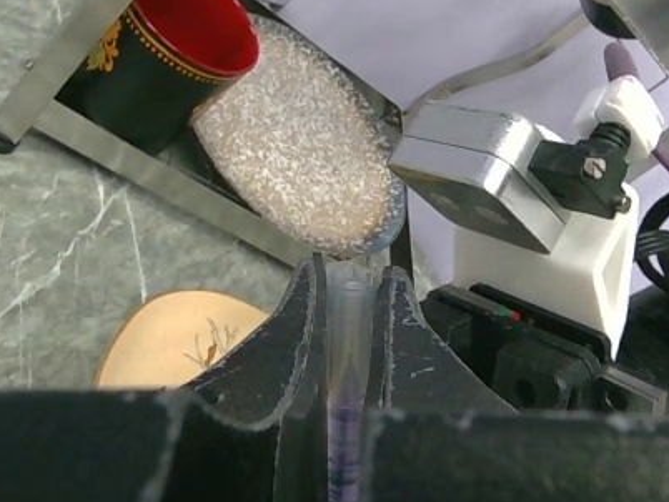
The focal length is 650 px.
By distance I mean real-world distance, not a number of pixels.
The distance of point (29,155) from point (192,216) is about 0.127 m.
Looking at point (29,155) and point (521,472), the camera sits closer to point (521,472).
The depth at point (476,188) is 0.162 m.
Of point (654,389) and point (375,251), the camera is closer to point (654,389).
